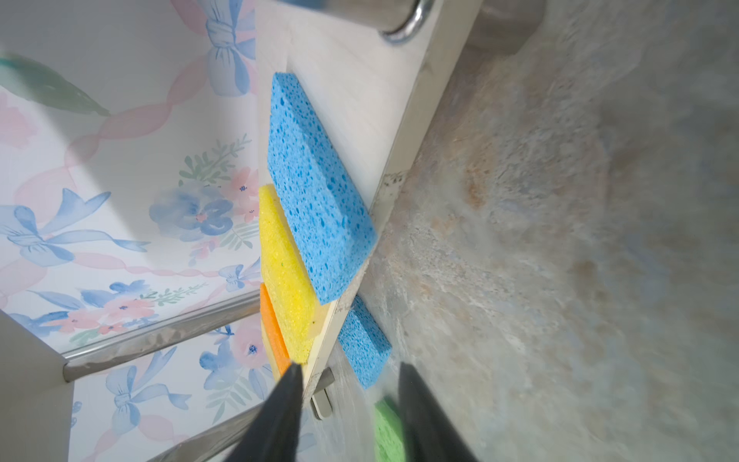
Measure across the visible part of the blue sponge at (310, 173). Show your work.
True span ≈ 12.3 cm
Endpoints: (273, 78), (352, 279)
Apparent span = √((352 - 273)² + (279 - 78)²) = 216 px
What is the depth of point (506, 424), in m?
0.158
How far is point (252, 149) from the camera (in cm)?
43.8
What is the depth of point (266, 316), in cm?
33.1
